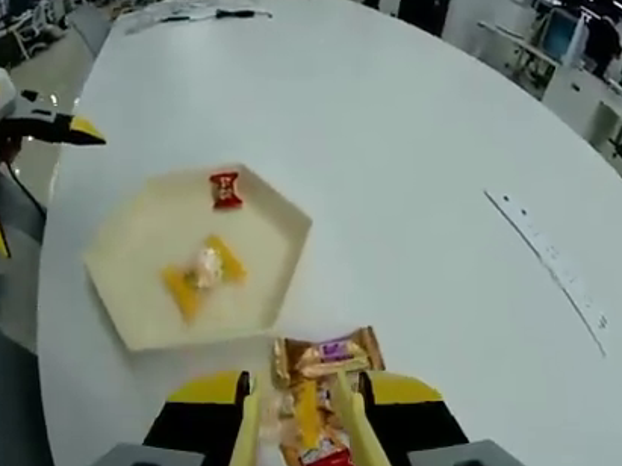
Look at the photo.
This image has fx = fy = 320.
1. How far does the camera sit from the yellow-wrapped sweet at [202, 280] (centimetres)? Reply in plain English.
The yellow-wrapped sweet at [202, 280] has a depth from the camera of 26.0 centimetres.
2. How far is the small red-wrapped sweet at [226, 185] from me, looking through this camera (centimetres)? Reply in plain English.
The small red-wrapped sweet at [226, 185] sits 33.4 centimetres from the camera.
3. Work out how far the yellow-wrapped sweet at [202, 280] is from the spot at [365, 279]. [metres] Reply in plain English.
Between the yellow-wrapped sweet at [202, 280] and the spot at [365, 279], the distance is 0.152 metres.
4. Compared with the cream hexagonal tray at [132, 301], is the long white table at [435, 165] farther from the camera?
Yep.
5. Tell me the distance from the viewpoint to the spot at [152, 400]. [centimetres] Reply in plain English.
The spot at [152, 400] is at a depth of 20.9 centimetres.
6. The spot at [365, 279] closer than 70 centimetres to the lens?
Yep.
